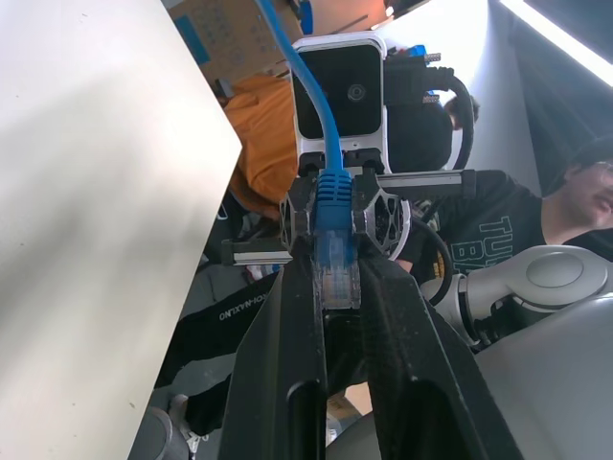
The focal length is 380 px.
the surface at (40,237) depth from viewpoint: 259mm
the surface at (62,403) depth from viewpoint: 231mm
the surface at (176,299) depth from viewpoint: 378mm
